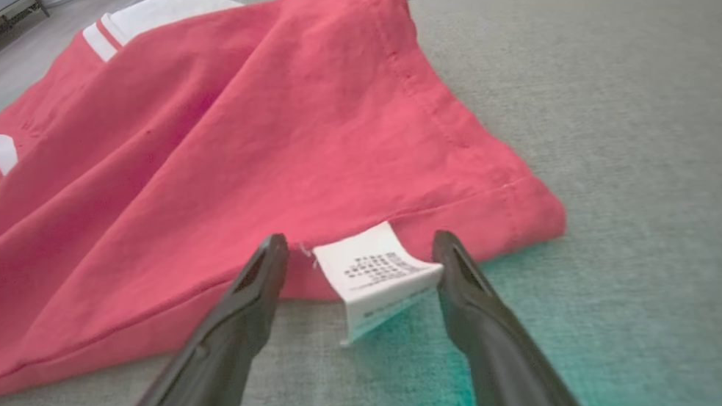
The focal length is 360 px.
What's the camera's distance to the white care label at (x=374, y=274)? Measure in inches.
3.8 inches.
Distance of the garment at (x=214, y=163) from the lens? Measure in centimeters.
13.4 centimeters.
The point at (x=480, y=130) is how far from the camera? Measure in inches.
5.5 inches.
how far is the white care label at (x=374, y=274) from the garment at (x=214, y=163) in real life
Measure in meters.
0.077 meters.
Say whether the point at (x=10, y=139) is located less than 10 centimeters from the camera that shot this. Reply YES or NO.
NO.
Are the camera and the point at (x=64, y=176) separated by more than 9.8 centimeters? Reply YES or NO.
YES.
